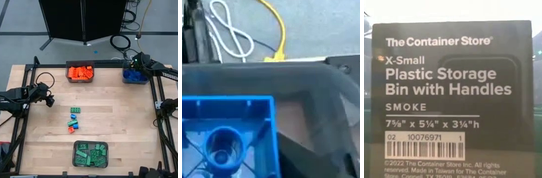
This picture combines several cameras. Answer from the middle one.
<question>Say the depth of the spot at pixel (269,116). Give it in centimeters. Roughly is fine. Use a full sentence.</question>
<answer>In this image, the depth of the spot at pixel (269,116) is roughly 9 centimeters.</answer>
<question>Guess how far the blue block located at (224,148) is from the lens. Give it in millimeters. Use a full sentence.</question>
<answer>The blue block located at (224,148) sits 90 millimeters from the camera.</answer>
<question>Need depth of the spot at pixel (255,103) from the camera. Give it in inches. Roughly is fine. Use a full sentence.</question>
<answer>From the lens, the spot at pixel (255,103) is about 4 inches away.</answer>
